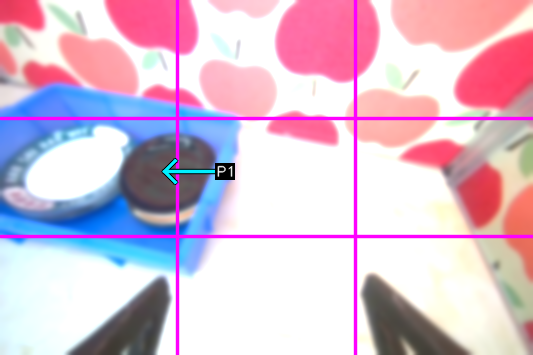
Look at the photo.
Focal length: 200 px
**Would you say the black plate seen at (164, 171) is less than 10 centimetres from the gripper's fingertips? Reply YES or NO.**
NO

